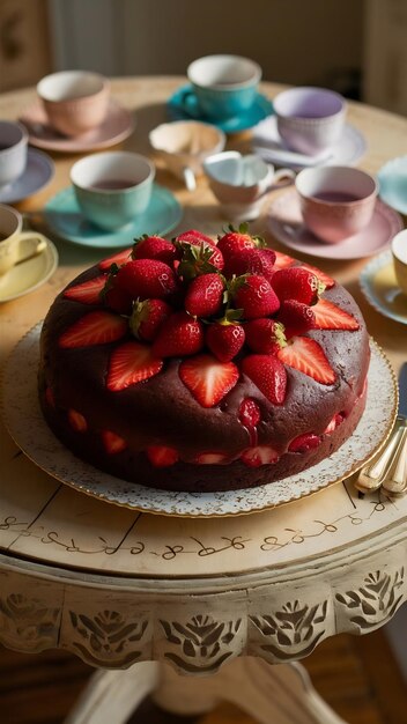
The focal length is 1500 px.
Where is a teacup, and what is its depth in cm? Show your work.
Location: (242, 182)
Opposite edges: (207, 176), (290, 182)
Span in the image = sqrt((290 - 207)^2 + (182 - 176)^2) = 83 px
True span ≈ 9.0 cm
Depth = focal length * true span / span in the image = 1500 * 9.0 / 83 = 162.7 cm
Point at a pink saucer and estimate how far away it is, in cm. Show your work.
Location: (315, 248)
Opposite edges: (267, 222), (392, 237)
Span in the image = sqrt((392 - 267)^2 + (237 - 222)^2) = 126 px
True span ≈ 13.3 cm
Depth = focal length * true span / span in the image = 1500 * 13.3 / 126 = 158.3 cm
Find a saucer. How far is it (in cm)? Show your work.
Location: (121, 237)
Opposite edges: (46, 223), (182, 216)
Span in the image = sqrt((182 - 46)^2 + (223 - 216)^2) = 136 px
True span ≈ 14.5 cm
Depth = focal length * true span / span in the image = 1500 * 14.5 / 136 = 159.9 cm
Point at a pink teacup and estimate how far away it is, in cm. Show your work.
Location: (335, 200)
Opposite edges: (297, 191), (374, 209)
Span in the image = sqrt((374 - 297)^2 + (209 - 191)^2) = 79 px
True span ≈ 8.2 cm
Depth = focal length * true span / span in the image = 1500 * 8.2 / 79 = 155.7 cm
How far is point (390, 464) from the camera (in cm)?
131.3
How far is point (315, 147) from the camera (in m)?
1.716
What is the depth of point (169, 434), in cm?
125.3
